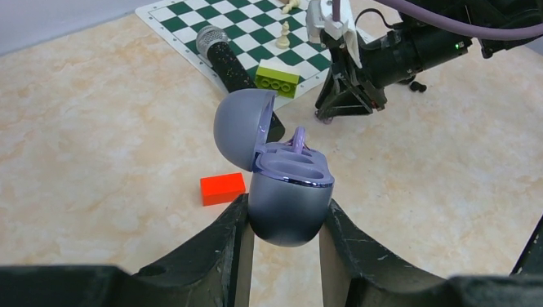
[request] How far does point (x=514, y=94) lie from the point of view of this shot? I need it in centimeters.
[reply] Around 63.6 centimeters
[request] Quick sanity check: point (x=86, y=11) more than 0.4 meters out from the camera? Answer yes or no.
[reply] Yes
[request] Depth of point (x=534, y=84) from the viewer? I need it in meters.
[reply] Around 0.663 meters
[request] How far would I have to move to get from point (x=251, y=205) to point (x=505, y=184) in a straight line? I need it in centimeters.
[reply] Around 52.0 centimeters
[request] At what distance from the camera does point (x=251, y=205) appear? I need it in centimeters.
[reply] Around 11.6 centimeters
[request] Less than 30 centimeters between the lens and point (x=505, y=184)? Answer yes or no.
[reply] No
